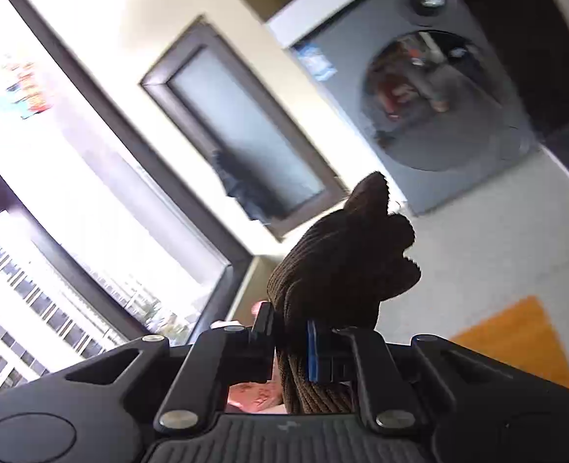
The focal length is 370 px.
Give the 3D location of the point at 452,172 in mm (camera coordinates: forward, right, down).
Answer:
(1337, 663, -233)

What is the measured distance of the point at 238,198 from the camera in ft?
5.500

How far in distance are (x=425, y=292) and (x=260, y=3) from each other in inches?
51.66

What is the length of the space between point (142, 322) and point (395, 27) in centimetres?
139.8

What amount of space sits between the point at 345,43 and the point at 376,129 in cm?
34.8

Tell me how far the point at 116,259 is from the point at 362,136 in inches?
43.03

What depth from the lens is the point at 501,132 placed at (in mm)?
1197

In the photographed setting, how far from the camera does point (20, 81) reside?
49.68 inches

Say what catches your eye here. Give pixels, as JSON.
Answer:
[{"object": "sleeve cuff", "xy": [342, 267]}]

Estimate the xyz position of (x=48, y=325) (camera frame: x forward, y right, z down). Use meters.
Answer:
(1.054, -0.814, 0.326)

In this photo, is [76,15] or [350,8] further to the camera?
[76,15]

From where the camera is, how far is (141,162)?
5.418 feet

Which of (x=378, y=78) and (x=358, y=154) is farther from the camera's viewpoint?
(x=358, y=154)

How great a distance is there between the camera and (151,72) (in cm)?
148.3

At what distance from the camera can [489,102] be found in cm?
115.1

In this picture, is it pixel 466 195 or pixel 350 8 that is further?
pixel 466 195

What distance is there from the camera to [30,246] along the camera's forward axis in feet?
3.607

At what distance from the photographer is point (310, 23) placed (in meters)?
1.180
